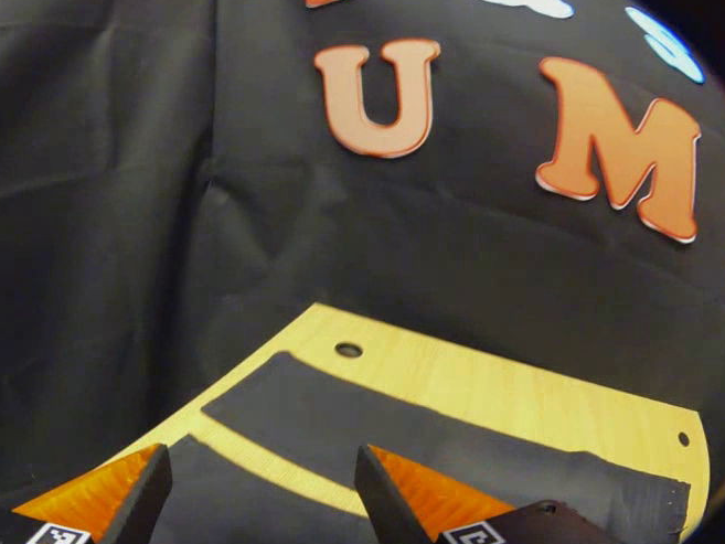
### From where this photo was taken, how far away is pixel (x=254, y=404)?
456 millimetres

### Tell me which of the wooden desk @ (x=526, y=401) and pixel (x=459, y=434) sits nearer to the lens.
pixel (x=459, y=434)

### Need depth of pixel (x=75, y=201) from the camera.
523 millimetres

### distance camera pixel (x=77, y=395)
591 millimetres

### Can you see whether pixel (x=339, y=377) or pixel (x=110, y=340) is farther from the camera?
pixel (x=110, y=340)

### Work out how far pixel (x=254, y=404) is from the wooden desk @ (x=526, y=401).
476 millimetres

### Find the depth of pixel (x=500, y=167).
605 millimetres

